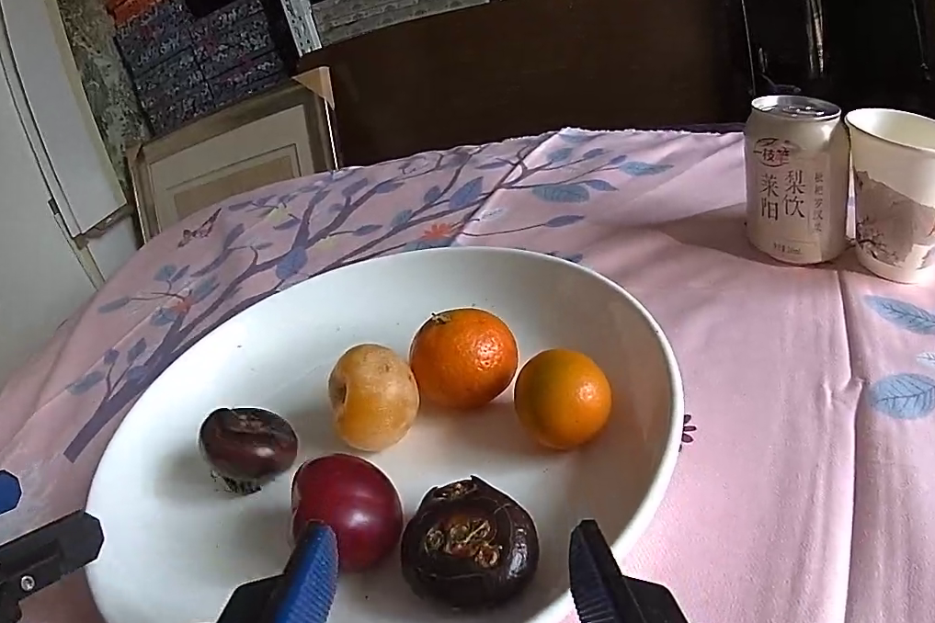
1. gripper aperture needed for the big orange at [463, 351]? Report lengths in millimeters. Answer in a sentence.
In reality, the big orange at [463, 351] is 44 mm wide.
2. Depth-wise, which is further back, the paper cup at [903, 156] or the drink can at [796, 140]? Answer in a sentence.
Of the paper cup at [903, 156] and the drink can at [796, 140], the one farther from the camera is the drink can.
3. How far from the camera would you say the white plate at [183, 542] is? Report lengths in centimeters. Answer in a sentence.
In this image, the depth of the white plate at [183, 542] is roughly 22.1 cm.
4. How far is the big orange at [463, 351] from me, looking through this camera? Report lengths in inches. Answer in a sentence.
In camera coordinates, the big orange at [463, 351] has a depth of 9.0 in.
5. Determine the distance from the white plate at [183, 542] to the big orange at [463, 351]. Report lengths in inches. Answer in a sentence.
In the real scene, the white plate at [183, 542] and the big orange at [463, 351] are separated by 5.8 in, point to point.
